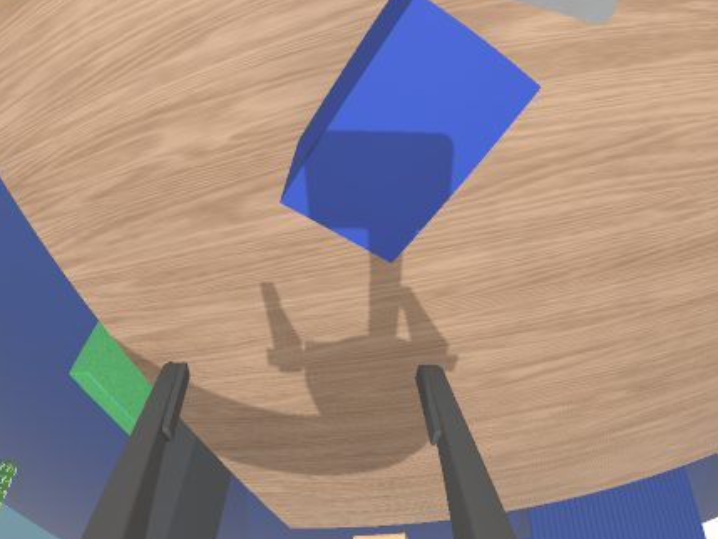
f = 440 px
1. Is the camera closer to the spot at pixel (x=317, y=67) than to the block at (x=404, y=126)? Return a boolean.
false
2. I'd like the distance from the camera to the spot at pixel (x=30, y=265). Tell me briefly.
The depth is 105.0 centimeters.
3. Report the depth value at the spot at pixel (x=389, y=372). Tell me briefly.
Close to 26.2 centimeters.
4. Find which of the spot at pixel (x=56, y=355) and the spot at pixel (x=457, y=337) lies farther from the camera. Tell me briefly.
I'd go with the spot at pixel (x=56, y=355).
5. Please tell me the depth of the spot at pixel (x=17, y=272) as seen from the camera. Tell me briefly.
106.8 centimeters from the camera.
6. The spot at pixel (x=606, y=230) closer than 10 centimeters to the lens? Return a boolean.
false
